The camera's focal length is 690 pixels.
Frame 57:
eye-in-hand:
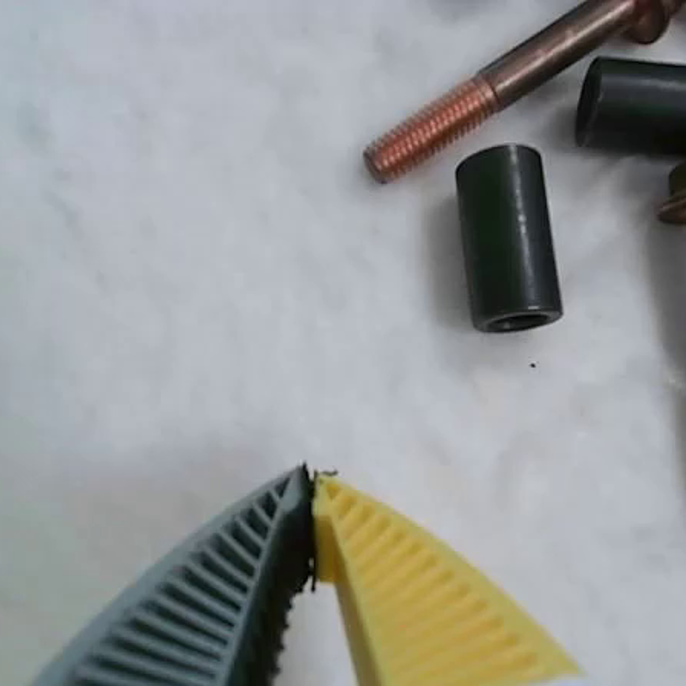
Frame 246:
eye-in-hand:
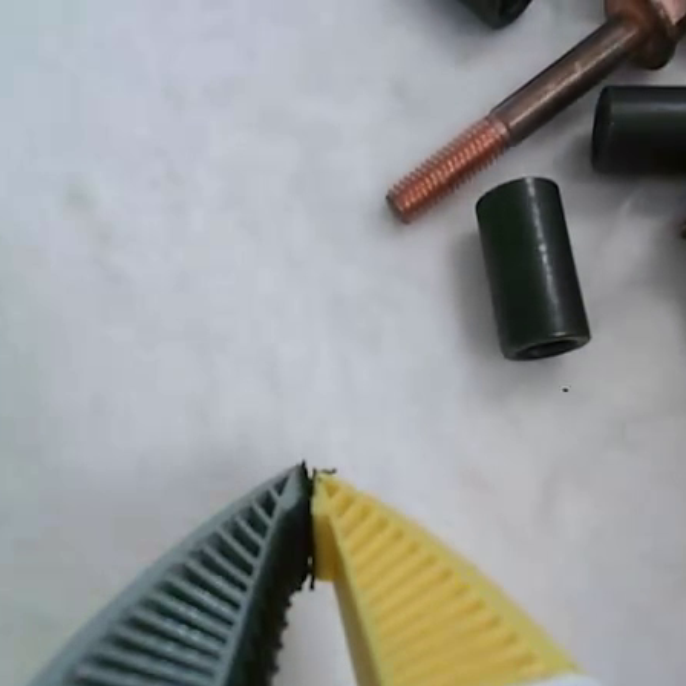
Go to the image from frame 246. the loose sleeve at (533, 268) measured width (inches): 0.7
